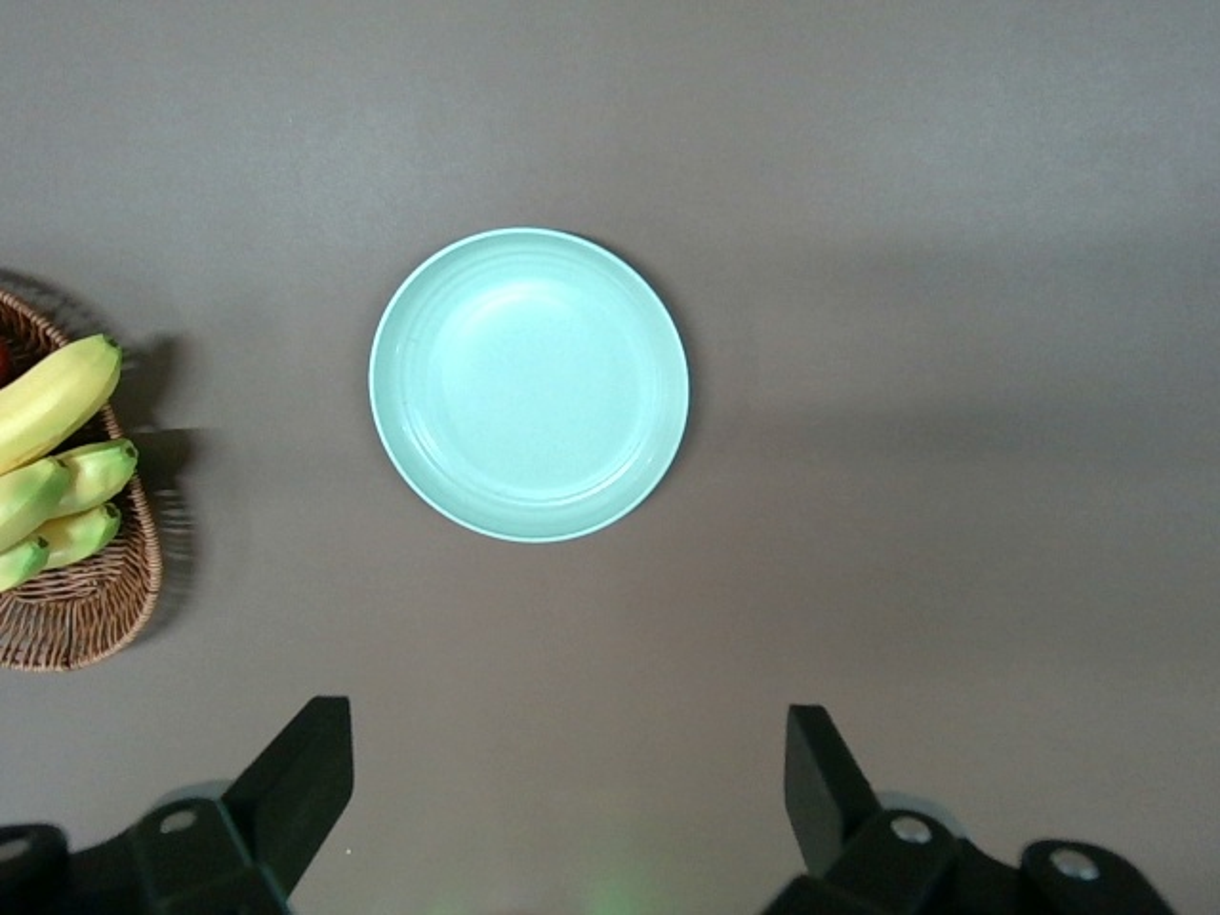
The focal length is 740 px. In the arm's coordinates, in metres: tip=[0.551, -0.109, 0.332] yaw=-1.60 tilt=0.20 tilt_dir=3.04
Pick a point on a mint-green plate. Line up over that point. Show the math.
Mint-green plate: pixel (530, 389)
Where the gripper would land: (606, 418)
Error right in the picture ≈ -0.050 m
Error up in the picture ≈ 0.019 m
Picture right, in the arm's axes = (cos(yaw), sin(yaw)) = (cos(-1.60), sin(-1.60)) = (-0.029, -1.000)
Picture up, in the arm's axes = (-sin(yaw), cos(yaw)) = (1.000, -0.029)
Move = error right · picture right + error up · picture up = -0.050 · (-0.029, -1.000) + 0.019 · (1.000, -0.029) = (0.020, 0.049) m
Goal = tip + move = (0.551, -0.109) + (0.020, 0.049) = (0.571, -0.060) m
Distance to move = √(0.020² + 0.049²) = 0.053 m
Lined up already (within 0.02 m)? 0.053 ≥ 0.02, so no
